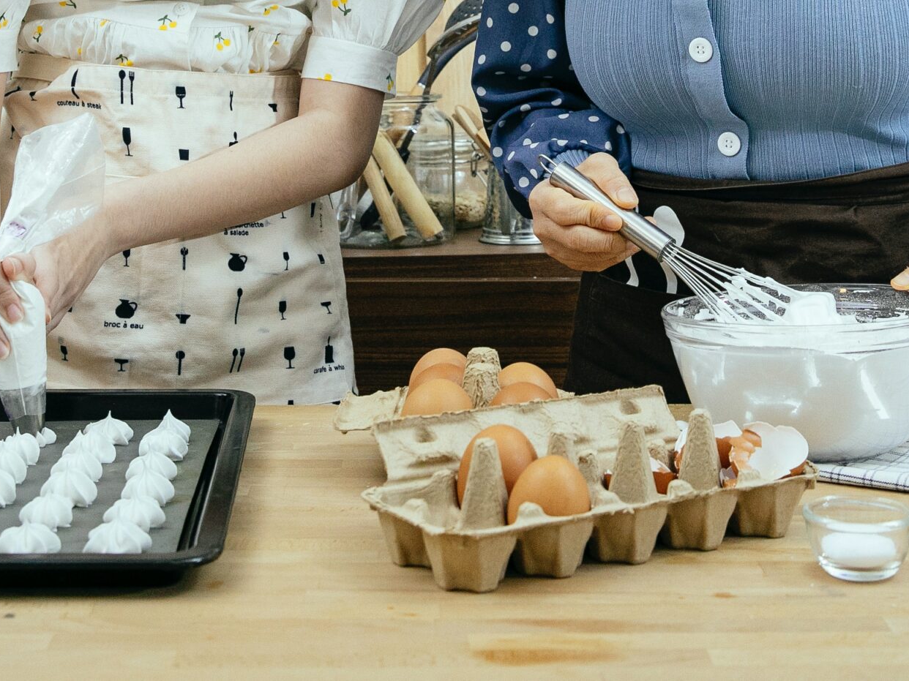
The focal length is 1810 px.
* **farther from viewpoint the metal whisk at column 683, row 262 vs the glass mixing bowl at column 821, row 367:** The metal whisk
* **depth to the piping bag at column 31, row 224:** 1.34 meters
